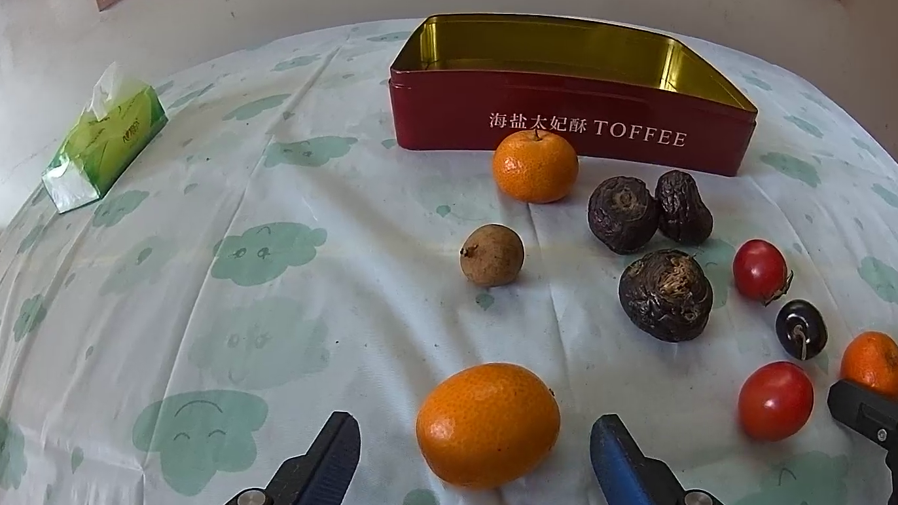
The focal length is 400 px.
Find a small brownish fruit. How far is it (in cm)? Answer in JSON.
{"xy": [491, 255], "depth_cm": 15.0}
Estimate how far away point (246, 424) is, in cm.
12.9
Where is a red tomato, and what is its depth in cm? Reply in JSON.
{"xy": [775, 402], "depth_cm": 10.7}
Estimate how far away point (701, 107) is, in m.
0.188
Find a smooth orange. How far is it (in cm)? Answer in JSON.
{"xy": [488, 423], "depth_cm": 10.2}
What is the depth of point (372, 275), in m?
0.170
